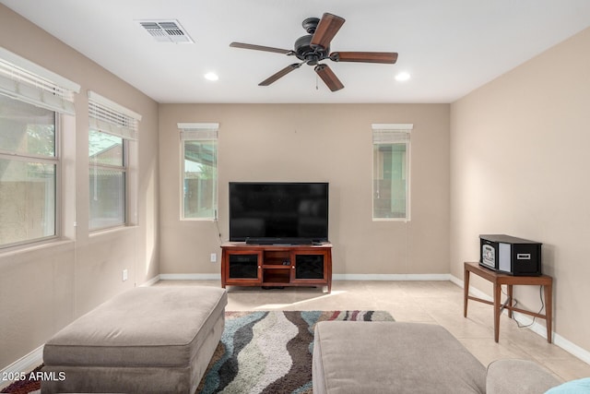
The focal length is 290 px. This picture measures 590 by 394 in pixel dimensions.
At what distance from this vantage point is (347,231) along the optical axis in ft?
14.4

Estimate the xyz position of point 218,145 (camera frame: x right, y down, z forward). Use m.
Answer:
(-1.15, -0.77, 4.40)

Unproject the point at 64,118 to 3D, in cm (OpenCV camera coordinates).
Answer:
(-209, -71, 268)

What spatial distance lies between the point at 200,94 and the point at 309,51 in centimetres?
235

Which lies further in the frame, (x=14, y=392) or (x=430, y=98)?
(x=430, y=98)

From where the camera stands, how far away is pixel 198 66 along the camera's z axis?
3086 millimetres

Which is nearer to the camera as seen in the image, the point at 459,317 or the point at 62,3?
the point at 62,3

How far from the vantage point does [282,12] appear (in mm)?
2152

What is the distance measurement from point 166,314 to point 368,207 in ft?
10.5

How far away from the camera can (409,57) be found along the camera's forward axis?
2.88 meters

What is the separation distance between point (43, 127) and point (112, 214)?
1.25 m

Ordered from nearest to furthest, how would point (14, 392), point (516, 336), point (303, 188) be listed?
point (14, 392) → point (516, 336) → point (303, 188)

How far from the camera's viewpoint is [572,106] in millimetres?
2430

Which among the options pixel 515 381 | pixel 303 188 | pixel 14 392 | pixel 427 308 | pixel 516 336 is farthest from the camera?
pixel 303 188

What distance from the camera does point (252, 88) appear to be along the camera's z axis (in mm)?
3711

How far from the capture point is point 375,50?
108 inches

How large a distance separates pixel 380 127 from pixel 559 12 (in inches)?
92.6

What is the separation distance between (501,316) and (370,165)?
7.90 feet

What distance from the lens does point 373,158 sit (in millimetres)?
4426

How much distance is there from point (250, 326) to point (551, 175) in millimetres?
3067

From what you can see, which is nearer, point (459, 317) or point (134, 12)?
point (134, 12)

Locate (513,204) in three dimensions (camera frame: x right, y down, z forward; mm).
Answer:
(2284, 77, 3076)

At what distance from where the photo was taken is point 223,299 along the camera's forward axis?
2.38 meters
